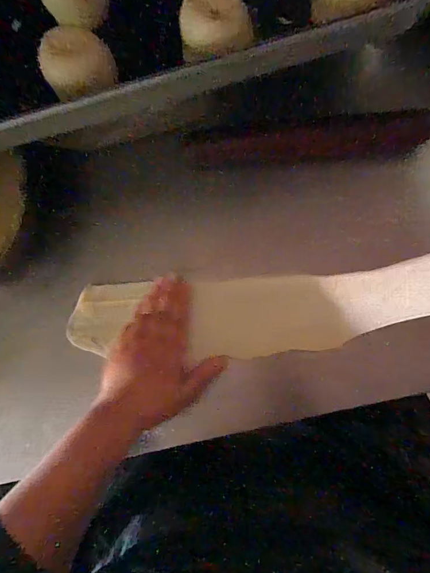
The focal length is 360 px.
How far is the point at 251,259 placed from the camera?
1.375 feet

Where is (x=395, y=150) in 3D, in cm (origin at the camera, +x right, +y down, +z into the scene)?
(20.0, -15.0, 40.3)

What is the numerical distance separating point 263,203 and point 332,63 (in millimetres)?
150

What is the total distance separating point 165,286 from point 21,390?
0.731ft

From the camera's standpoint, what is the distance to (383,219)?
0.426m

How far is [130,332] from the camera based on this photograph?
392 millimetres

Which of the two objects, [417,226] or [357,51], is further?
[417,226]

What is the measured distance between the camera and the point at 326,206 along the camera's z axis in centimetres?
42.4

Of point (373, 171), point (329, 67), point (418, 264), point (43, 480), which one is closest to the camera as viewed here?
point (43, 480)

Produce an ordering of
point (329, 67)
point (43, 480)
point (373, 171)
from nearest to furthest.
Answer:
point (43, 480), point (329, 67), point (373, 171)

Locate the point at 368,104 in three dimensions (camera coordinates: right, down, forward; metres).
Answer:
(0.163, -0.192, 0.387)

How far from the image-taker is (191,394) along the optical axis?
377mm

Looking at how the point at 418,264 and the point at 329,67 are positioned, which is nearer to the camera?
the point at 418,264

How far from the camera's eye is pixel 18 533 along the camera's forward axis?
0.272 meters

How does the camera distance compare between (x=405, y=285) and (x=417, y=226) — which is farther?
(x=417, y=226)

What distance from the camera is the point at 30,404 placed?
43.5 cm

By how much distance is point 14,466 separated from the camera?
412mm

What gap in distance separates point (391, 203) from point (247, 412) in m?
0.289

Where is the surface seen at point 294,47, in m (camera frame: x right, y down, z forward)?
(0.077, -0.230, 0.356)

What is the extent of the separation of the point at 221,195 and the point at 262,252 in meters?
0.078

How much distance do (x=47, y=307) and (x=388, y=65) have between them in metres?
0.458

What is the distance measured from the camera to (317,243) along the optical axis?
43.0 cm

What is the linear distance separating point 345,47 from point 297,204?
0.508 ft
